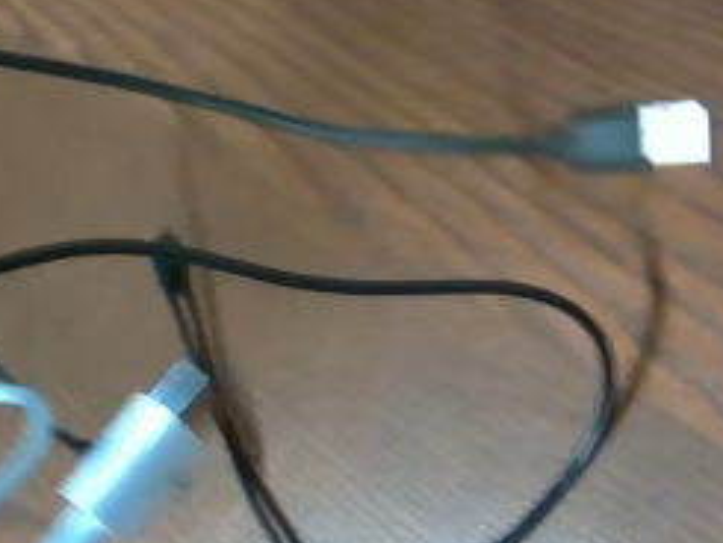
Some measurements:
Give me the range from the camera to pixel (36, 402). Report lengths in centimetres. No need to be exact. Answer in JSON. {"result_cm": 44}
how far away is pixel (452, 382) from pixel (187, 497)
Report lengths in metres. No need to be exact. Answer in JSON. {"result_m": 0.12}
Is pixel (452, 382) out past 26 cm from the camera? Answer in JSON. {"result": true}
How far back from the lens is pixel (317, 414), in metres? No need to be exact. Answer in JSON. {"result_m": 0.38}
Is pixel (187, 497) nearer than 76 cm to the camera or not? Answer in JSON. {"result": true}
